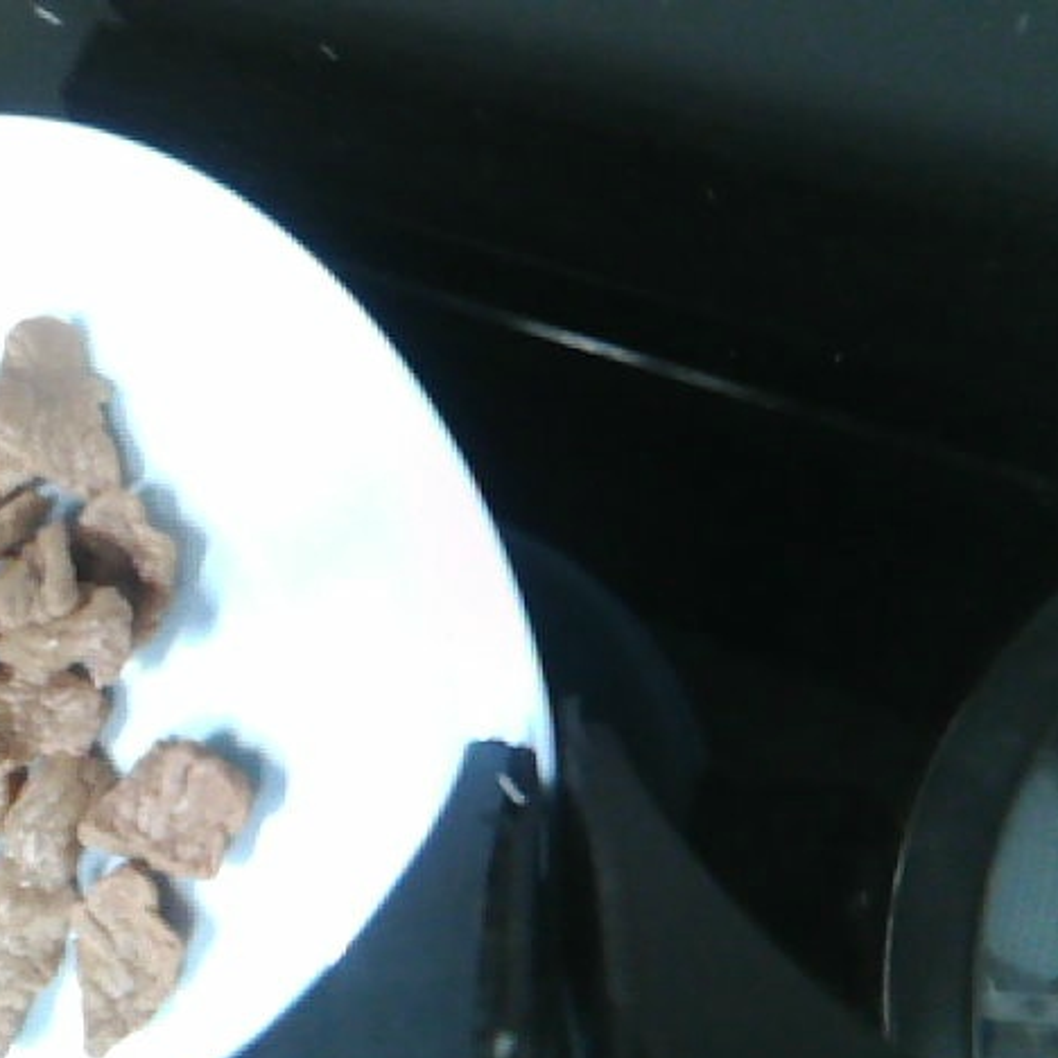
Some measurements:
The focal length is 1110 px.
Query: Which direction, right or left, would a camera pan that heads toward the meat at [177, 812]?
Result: left
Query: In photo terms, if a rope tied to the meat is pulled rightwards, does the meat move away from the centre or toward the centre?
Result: toward the centre
